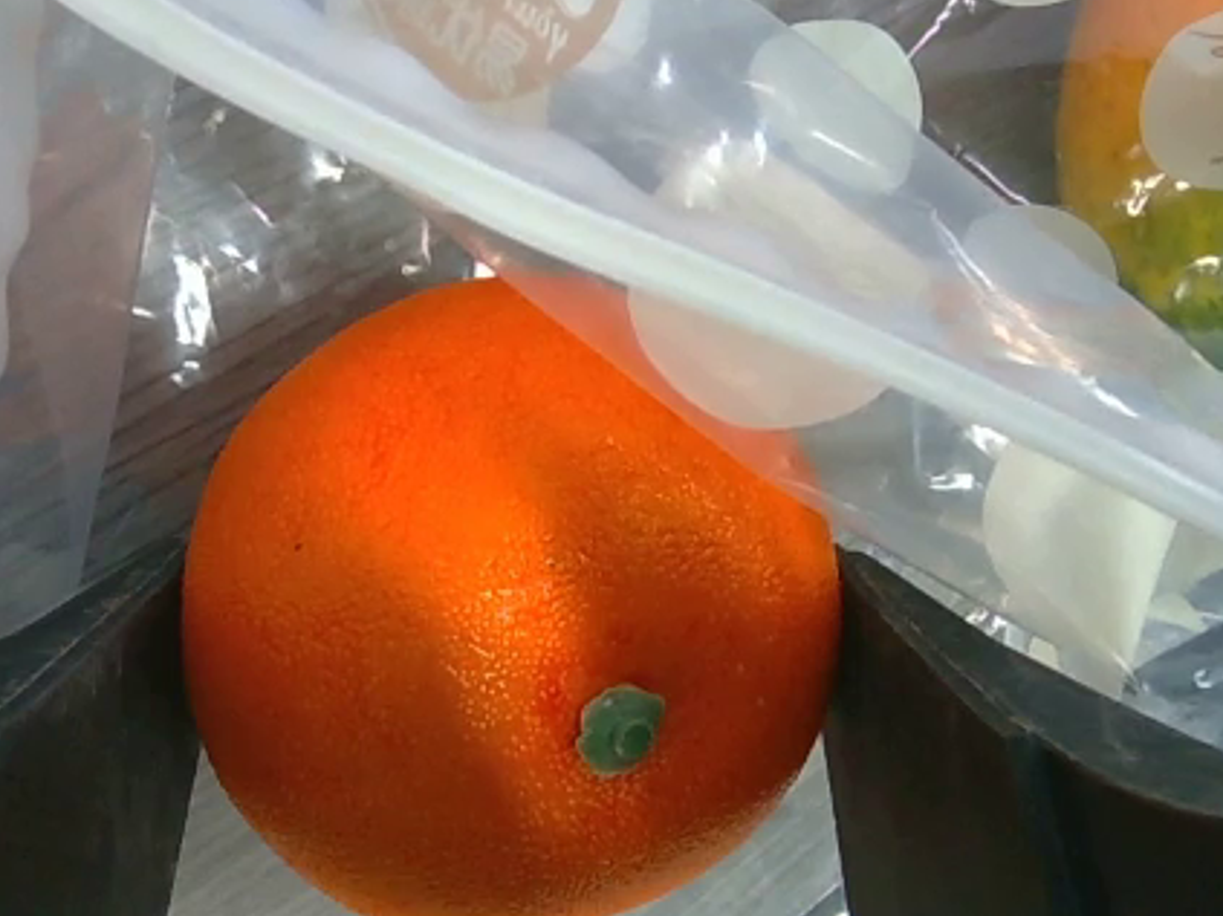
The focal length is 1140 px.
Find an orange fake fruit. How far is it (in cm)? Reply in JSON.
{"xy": [510, 634], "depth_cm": 10.8}
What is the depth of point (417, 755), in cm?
10.9
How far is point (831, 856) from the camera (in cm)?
21.5
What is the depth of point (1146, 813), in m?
0.069
